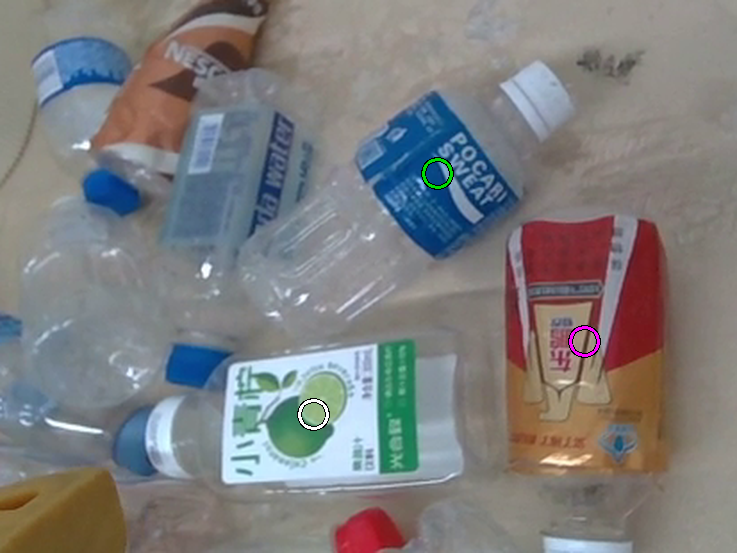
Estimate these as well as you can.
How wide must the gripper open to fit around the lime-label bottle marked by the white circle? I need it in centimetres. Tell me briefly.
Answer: About 5.6 cm.
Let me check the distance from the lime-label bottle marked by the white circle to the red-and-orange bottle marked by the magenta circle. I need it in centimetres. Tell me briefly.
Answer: Looks like 12.0 cm.
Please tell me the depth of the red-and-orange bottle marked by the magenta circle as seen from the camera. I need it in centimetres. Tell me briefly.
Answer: It's about 23.9 cm away.
